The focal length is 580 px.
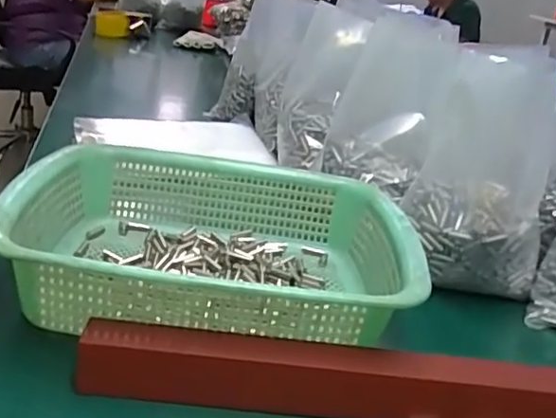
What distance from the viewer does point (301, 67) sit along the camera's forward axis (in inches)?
34.30

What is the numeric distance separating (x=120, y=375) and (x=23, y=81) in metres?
2.237

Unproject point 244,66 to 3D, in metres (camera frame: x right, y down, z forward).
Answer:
(-0.055, -0.236, 0.952)

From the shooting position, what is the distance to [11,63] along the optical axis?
227.0 centimetres

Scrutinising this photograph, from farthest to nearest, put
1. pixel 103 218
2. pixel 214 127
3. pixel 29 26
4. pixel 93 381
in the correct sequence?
pixel 29 26 → pixel 214 127 → pixel 103 218 → pixel 93 381

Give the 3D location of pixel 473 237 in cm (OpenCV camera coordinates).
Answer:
(16.6, 2.4, 50.1)

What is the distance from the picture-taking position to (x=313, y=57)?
842mm

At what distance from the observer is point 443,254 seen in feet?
1.713

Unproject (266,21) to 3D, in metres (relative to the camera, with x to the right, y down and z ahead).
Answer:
(-0.018, -0.286, 0.871)

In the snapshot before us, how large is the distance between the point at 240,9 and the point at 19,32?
3.705 ft

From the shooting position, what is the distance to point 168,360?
0.357m

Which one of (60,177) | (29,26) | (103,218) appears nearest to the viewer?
(60,177)

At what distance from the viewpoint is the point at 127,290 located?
0.363m

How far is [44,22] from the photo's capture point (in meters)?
2.192

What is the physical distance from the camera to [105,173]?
539mm

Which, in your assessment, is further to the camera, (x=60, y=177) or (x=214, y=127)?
(x=214, y=127)

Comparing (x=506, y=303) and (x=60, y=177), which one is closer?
(x=60, y=177)

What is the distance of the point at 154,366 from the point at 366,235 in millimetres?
237

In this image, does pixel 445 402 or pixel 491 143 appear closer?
pixel 445 402

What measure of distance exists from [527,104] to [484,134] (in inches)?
1.97

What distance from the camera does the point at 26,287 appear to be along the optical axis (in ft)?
1.229

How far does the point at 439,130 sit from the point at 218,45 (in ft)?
3.382

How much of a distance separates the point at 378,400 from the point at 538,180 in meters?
0.273
